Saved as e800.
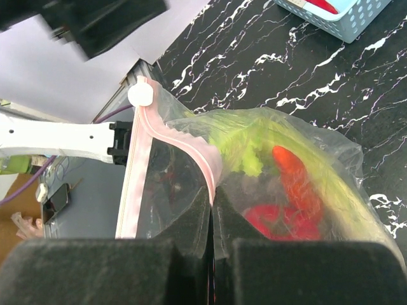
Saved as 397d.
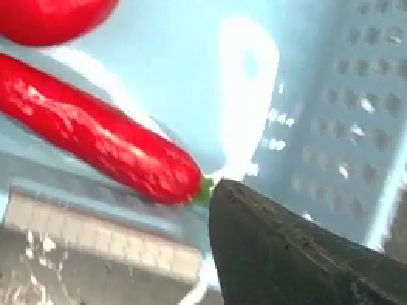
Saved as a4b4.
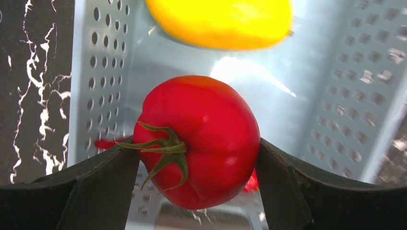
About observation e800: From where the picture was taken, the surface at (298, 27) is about four hundred ninety-four millimetres away.
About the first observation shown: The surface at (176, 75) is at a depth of six hundred seventy millimetres.
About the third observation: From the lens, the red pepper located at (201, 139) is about one hundred seven millimetres away.
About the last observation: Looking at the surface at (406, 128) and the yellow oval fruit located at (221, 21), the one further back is the surface at (406, 128).
